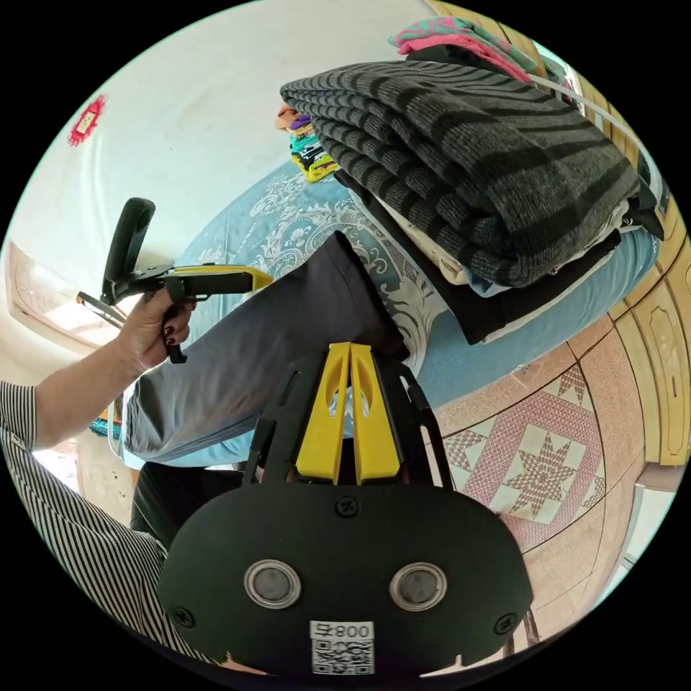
depth reading for pixel [275, 250] ... 44.6 cm
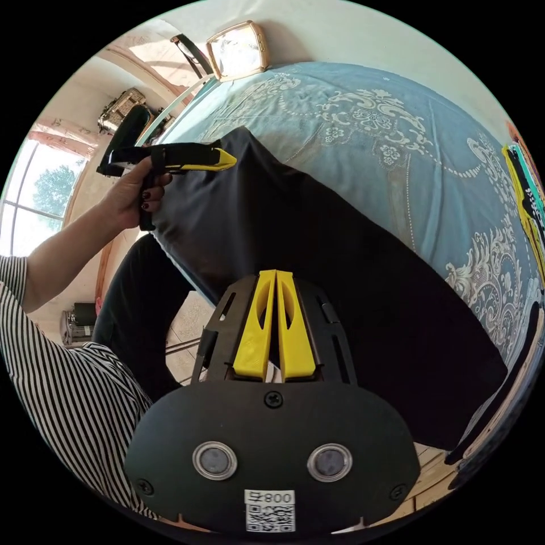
depth reading for pixel [234, 175] ... 27.3 cm
